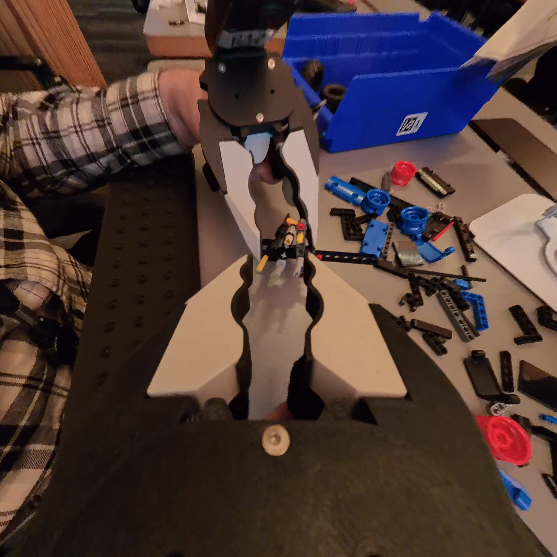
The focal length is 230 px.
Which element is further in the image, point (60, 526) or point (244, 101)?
point (244, 101)

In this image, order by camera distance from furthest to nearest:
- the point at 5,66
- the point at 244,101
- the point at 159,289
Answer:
the point at 5,66, the point at 159,289, the point at 244,101

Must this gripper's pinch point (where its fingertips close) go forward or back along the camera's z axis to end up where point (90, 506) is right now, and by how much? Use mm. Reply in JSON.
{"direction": "back", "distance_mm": 112}

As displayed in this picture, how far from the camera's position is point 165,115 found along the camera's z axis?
0.833 feet

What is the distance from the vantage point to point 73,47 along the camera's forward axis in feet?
1.462

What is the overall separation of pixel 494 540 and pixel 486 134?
23.79 inches

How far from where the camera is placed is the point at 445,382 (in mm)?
65

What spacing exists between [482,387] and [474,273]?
131 millimetres

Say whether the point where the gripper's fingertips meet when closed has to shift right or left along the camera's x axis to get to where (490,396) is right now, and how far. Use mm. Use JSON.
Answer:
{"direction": "right", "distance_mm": 185}

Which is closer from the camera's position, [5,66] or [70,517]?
[70,517]

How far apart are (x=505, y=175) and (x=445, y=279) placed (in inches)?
10.32

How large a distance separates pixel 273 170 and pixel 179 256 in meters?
0.131

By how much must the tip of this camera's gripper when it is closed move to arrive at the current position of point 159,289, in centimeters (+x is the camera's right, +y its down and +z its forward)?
(-11.3, 2.5, 6.8)

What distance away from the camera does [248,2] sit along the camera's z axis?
4.54 inches

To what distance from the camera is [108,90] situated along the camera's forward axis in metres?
0.250

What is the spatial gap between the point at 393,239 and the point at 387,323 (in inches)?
9.47

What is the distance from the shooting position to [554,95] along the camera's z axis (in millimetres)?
1498

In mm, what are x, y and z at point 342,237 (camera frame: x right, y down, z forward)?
(80, -51, 291)

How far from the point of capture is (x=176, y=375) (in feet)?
0.217

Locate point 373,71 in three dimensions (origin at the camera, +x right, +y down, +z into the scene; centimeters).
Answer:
(18.8, -41.0, 46.2)

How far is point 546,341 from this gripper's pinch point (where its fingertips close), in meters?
0.298

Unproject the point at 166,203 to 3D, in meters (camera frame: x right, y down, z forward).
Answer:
(-0.130, -0.088, 0.273)

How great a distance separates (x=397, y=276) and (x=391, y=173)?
17.1 cm

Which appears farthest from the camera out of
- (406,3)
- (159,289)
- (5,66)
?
(406,3)

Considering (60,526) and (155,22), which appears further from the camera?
(155,22)

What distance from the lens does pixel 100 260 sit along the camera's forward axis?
231 mm

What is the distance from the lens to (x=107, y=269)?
0.226 m
